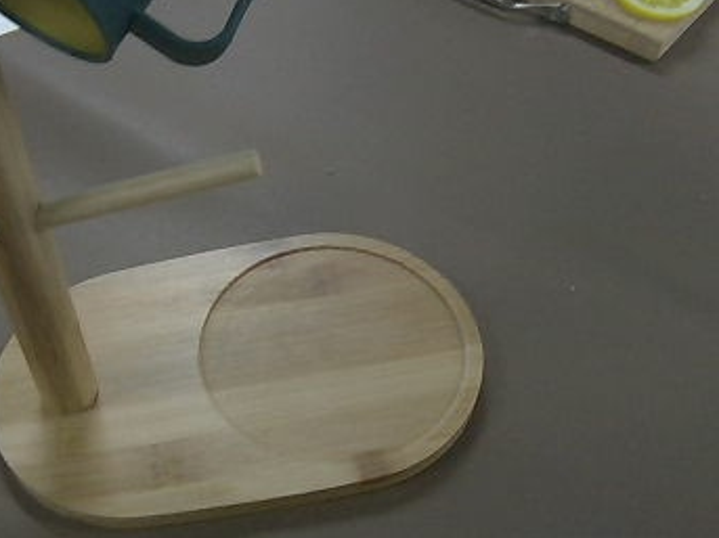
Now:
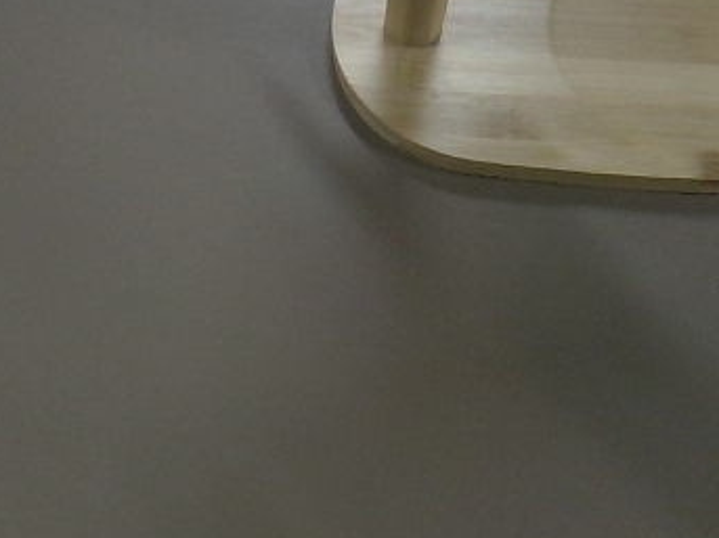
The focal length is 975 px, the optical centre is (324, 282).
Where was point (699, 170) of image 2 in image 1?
[357, 473]
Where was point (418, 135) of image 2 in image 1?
[83, 502]
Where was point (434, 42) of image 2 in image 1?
[91, 406]
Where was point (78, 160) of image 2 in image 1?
out of view
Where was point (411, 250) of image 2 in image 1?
out of view
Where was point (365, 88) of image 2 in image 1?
[28, 467]
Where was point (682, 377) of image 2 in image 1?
out of view
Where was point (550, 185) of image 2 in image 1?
[223, 520]
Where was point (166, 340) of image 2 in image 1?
out of view
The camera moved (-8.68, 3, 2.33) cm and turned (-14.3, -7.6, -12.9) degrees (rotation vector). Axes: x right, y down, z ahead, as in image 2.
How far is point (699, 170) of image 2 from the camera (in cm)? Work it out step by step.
Match in image 1: (357, 473)
Lens distortion: small
Without the rotation = (357, 473) rotated by (14.3, 7.6, 12.9) degrees = (469, 247)
Shift in x = 469 - 699 = -230 px
Pixels from centre = 469 - 324 = 145 px
Depth = (focal length · move right - pixels from centre · move ahead) / shift = (975 · (-8.68) - 145 · 2.33) / (-230) = (-8463 - 337.85) / (-230) = -8800.85 / (-230) = 38.3 cm
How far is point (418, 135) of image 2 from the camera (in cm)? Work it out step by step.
Match in image 1: (83, 502)
Lens distortion: small
Without the rotation = (83, 502) rotated by (14.3, 7.6, 12.9) degrees = (205, 212)
Shift in x = 205 - 418 = -213 px
Pixels from centre = 205 - 324 = -119 px
Depth = (focal length · move right - pixels from centre · move ahead) / shift = (975 · (-8.68) - (-119) · 2.33) / (-213) = (-8463 - (-277.27)) / (-213) = -8185.73 / (-213) = 38.4 cm
